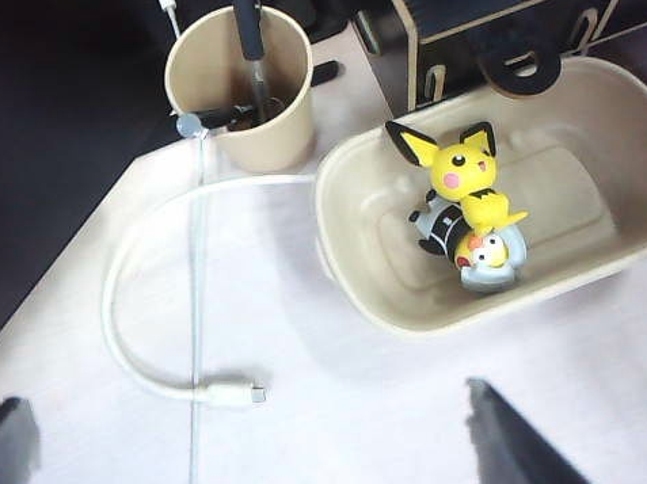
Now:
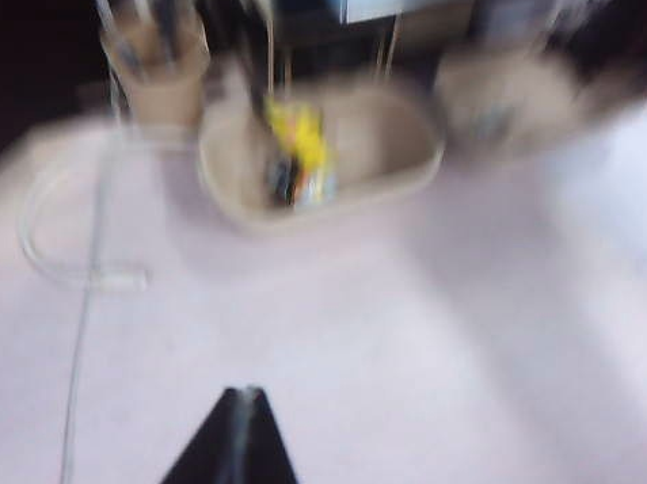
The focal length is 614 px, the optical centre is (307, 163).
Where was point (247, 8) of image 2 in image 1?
out of view
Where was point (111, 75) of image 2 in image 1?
hidden
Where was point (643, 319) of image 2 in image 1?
out of view
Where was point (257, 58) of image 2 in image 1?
[386, 52]
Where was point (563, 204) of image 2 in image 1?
out of view
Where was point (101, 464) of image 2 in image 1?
out of view
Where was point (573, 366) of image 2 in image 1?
out of view
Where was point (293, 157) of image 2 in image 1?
[457, 211]
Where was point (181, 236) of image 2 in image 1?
[302, 318]
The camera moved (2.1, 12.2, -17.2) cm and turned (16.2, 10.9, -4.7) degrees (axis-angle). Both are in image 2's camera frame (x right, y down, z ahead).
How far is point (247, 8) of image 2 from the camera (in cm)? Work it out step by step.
Same point in image 1: out of view, so can't triangulate
Depth by eye ≈ 49.4 cm
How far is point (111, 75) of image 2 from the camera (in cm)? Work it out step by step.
Same point in image 1: hidden, so can't triangulate
Depth by eye ≈ 55.1 cm
